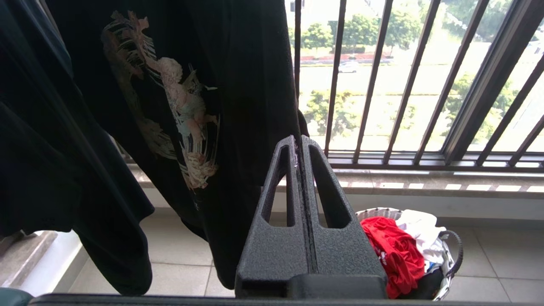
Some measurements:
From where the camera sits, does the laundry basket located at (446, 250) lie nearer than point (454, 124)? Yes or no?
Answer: Yes
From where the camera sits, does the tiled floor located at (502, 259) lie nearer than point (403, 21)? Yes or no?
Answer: No
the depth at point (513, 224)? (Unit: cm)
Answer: 122cm
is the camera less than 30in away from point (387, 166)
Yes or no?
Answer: No
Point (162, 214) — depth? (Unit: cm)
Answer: 139cm
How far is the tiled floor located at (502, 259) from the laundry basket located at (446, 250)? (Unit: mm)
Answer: 551mm
